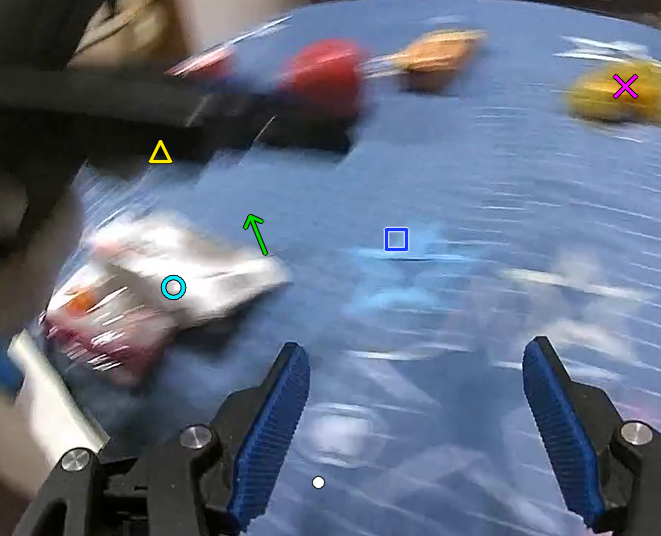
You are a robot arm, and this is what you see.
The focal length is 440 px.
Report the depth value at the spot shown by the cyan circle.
20.9 cm or so.
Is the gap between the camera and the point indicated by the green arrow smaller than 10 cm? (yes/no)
No.
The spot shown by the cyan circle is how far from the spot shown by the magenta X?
~34.9 cm
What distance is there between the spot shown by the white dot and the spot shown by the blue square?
The distance is about 14.0 cm.
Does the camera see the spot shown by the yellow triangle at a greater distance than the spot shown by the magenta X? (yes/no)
No.
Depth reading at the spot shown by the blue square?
The depth is 24.4 cm.
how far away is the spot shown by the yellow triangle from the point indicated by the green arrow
Estimated: 18.8 cm.
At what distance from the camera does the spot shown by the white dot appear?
Estimated at 15.7 cm.
